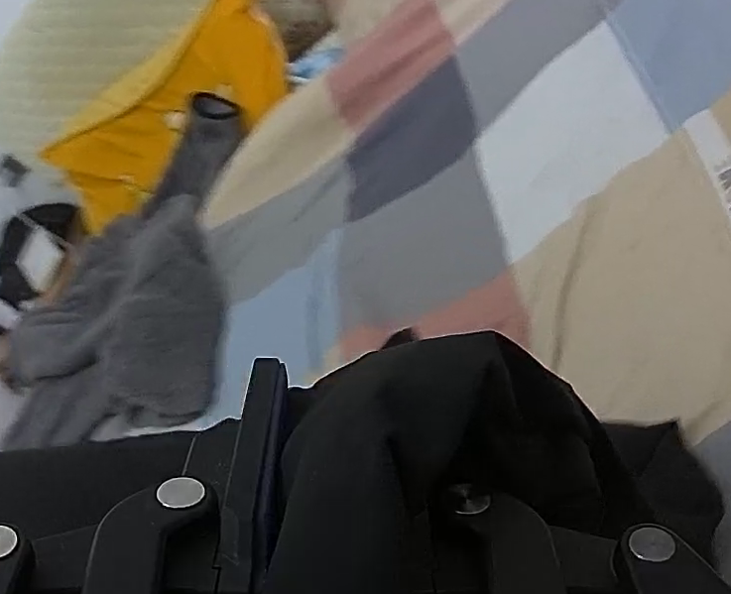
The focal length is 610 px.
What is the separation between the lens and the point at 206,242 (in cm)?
85.4

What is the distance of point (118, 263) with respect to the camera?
98.3 centimetres

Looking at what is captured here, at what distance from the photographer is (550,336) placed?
45.0cm

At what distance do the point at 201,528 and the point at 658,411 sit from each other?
34.6 centimetres

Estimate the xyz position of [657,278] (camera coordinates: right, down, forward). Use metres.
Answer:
(0.208, -0.008, 0.400)

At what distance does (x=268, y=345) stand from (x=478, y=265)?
0.27m

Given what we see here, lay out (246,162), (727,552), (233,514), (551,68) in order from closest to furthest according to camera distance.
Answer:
1. (233,514)
2. (727,552)
3. (551,68)
4. (246,162)

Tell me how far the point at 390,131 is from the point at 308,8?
0.53 m

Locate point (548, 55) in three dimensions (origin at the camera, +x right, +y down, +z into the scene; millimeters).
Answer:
(190, -239, 565)

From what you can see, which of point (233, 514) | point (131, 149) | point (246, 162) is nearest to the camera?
point (233, 514)

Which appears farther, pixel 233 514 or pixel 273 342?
pixel 273 342

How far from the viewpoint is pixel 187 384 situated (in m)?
0.71

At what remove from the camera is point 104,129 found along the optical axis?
3.836 feet

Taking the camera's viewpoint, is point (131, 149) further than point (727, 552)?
Yes

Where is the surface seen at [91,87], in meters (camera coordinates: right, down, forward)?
(-0.608, -0.457, 1.204)

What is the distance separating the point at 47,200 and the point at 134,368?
44.35 inches

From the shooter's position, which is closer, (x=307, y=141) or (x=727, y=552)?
(x=727, y=552)

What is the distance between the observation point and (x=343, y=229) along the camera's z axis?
0.69 metres

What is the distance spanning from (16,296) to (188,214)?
0.94m

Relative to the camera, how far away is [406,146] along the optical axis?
0.69 metres

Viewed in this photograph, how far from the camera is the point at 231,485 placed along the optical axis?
88mm

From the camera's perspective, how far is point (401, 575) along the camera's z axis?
0.235 ft

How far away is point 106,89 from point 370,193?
83.1cm
